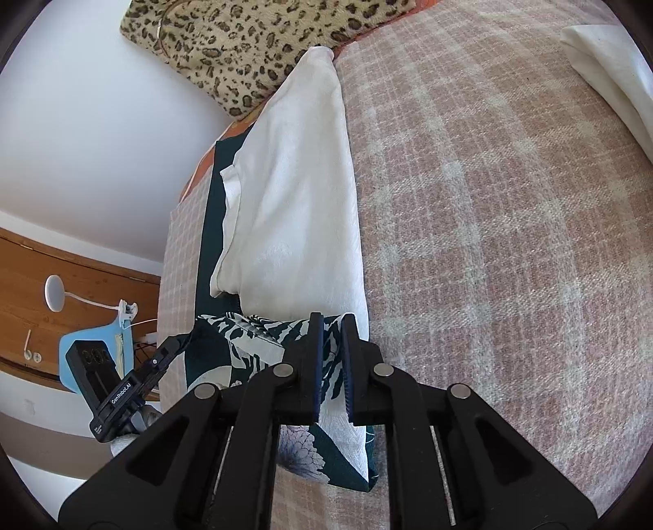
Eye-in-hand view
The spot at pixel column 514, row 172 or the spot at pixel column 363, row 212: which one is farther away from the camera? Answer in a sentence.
It's the spot at pixel column 363, row 212.
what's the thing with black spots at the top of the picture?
it's a piece of leopard print fabric, maybe a cushion or folded garment.
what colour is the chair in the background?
the chair is light blue.
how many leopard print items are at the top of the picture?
there's one leopard print item.
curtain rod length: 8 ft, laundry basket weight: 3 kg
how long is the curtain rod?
8 ft
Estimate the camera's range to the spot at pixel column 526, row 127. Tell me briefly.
Around 9.4cm.
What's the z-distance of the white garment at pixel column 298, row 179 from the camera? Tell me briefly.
21.0cm or so.
